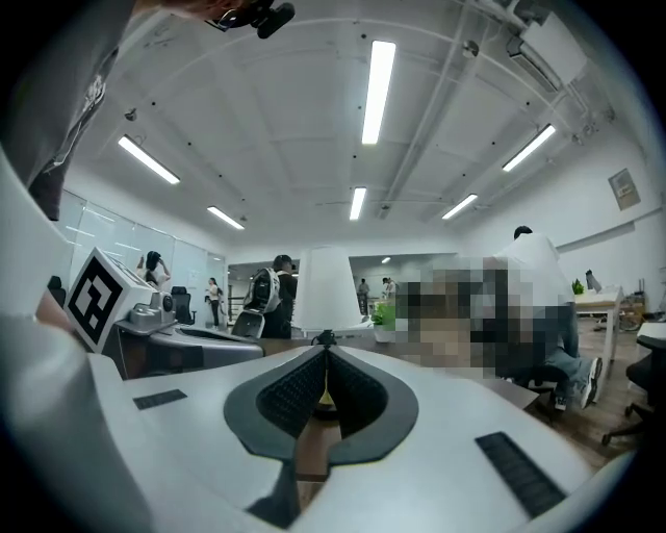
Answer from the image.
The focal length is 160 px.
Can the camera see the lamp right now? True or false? true
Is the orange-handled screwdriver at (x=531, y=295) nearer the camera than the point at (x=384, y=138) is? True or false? not visible
